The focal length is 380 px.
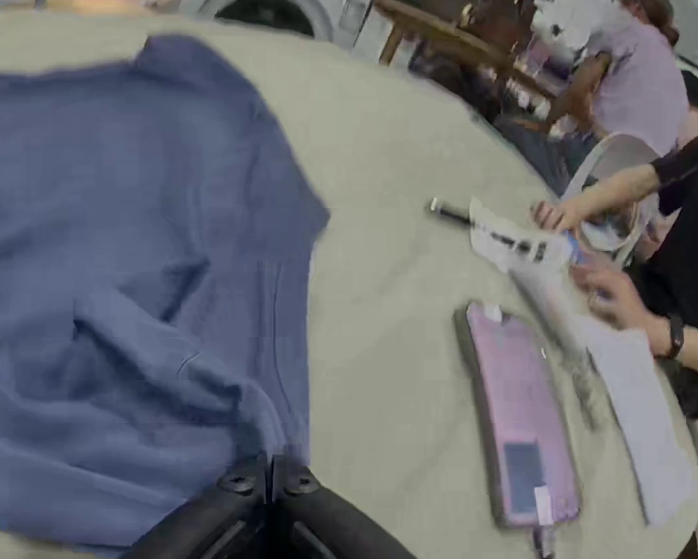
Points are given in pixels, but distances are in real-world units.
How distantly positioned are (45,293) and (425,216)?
0.316 meters

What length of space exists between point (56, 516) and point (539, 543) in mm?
242

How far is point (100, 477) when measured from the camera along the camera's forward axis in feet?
0.336

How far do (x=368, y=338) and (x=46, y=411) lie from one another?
174 millimetres

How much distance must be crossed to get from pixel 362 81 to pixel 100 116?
0.527m

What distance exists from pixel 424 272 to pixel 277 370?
0.523 ft

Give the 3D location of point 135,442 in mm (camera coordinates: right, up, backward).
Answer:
(-76, -61, -116)

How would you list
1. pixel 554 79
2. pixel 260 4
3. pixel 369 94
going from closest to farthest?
1. pixel 369 94
2. pixel 260 4
3. pixel 554 79

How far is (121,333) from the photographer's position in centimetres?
14.2

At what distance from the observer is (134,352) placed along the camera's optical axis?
138 mm

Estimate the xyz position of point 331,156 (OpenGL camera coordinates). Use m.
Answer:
(-0.015, 0.124, -0.374)

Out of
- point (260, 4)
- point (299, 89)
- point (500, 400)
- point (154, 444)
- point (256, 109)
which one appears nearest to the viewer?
point (154, 444)

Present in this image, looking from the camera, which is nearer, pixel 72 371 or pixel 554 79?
pixel 72 371

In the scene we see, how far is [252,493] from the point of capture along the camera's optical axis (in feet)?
0.268

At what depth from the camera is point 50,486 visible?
0.094 meters

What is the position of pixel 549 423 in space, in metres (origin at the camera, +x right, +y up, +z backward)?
(0.142, -0.095, -0.233)

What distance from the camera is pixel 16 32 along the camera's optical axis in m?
0.401

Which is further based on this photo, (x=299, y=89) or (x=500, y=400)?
(x=299, y=89)

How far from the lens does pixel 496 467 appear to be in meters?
0.195

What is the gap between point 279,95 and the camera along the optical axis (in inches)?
17.89

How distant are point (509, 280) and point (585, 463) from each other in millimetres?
178

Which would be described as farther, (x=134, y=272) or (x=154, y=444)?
(x=134, y=272)

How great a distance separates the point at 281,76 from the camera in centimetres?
52.6
